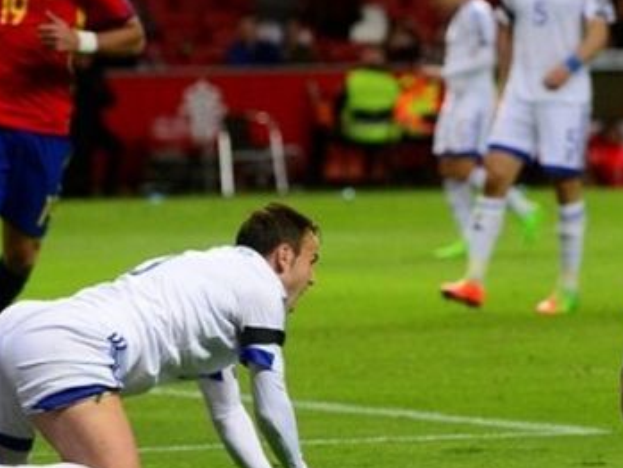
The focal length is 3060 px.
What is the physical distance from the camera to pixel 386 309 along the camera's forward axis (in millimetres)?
19837

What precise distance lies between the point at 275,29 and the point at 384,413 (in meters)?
22.6

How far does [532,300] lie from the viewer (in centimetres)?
2029

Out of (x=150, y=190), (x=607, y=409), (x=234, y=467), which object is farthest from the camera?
(x=150, y=190)

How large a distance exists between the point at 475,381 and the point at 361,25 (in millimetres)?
22976

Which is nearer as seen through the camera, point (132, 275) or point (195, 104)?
point (132, 275)

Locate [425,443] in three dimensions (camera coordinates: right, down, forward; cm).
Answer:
(47, 86, 1252)

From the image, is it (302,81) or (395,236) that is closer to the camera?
(395,236)

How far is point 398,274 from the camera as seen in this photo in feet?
74.9

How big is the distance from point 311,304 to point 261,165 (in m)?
15.2

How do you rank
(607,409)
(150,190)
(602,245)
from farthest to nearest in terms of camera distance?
(150,190)
(602,245)
(607,409)

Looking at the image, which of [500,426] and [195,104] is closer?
[500,426]

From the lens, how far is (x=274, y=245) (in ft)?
33.7

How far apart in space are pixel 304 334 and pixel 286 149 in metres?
17.4

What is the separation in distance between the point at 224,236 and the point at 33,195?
1154 cm

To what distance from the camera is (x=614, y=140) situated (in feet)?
120

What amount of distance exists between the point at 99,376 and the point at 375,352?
23.6 ft

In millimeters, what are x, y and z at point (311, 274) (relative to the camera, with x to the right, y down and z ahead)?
(0, 136, 10376)

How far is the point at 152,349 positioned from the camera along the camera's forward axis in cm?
1000

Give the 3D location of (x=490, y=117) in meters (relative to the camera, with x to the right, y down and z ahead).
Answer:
(1.38, -0.90, 23.65)

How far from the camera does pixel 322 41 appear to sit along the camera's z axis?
3770cm

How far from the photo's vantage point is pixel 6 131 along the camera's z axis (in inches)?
581

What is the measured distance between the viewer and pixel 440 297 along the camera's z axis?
67.8ft
